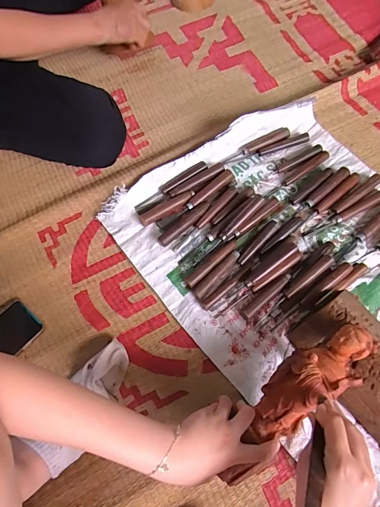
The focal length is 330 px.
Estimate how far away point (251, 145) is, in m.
0.659
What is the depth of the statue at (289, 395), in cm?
42.6
